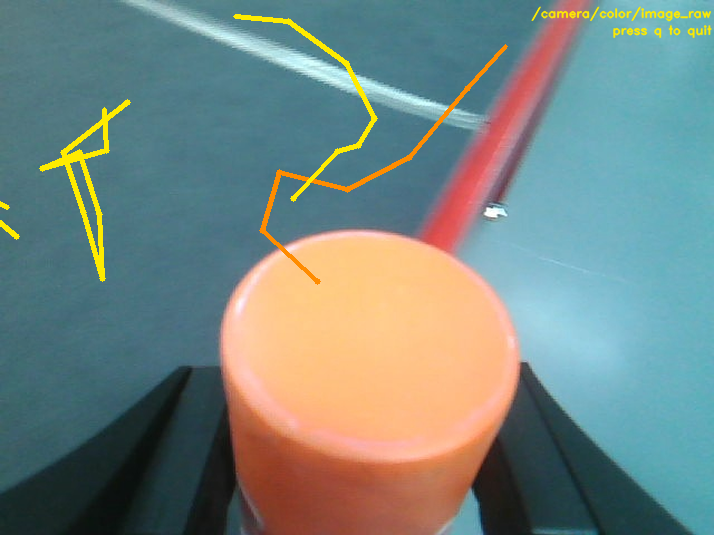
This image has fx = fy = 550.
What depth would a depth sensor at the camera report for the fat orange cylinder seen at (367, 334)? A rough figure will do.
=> roughly 0.09 m
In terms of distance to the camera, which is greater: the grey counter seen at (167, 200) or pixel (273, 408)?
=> the grey counter seen at (167, 200)
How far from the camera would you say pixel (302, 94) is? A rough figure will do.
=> roughly 0.67 m
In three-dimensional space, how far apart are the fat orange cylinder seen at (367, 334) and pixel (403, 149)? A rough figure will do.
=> roughly 0.52 m
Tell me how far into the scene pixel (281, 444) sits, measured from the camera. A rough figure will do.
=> roughly 0.08 m
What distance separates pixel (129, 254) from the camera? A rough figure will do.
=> roughly 0.48 m
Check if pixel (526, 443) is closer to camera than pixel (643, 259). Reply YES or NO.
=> YES
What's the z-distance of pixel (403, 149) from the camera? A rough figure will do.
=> roughly 0.60 m
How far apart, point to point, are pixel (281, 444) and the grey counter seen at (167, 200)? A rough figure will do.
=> roughly 0.48 m
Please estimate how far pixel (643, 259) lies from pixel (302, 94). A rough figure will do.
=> roughly 1.38 m
